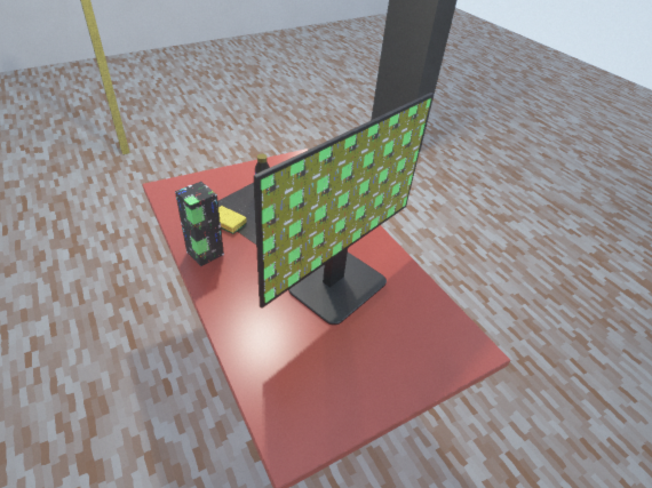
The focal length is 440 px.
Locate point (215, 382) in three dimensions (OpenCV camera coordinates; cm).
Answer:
(-40.5, 50.8, 161.9)

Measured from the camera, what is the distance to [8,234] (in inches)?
83.32

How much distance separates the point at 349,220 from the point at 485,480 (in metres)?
1.046

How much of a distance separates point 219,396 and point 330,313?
761 millimetres

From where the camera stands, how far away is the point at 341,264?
3.592 ft

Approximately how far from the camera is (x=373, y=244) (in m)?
1.264

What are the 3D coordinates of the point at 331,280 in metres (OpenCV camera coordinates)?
(0.013, 0.091, 1.097)

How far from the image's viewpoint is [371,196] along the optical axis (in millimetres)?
1006

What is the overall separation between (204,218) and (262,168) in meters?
0.324

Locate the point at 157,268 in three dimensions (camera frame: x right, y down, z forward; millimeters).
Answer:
(-770, 110, 2025)

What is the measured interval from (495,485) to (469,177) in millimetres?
1871

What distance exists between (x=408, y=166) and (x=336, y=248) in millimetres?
276

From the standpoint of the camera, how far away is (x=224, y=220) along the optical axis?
1.254m

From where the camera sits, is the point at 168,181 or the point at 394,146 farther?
the point at 168,181

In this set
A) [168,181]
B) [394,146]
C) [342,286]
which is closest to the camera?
[394,146]

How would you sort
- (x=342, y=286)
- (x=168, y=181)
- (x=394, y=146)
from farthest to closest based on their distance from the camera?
(x=168, y=181), (x=342, y=286), (x=394, y=146)

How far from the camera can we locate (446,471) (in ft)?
4.715

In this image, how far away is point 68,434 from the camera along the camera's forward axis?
4.737ft

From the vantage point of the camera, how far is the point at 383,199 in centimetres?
106.4

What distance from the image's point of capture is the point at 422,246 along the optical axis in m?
2.271

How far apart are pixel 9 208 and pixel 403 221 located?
6.666 ft

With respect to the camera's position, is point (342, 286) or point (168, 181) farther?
point (168, 181)
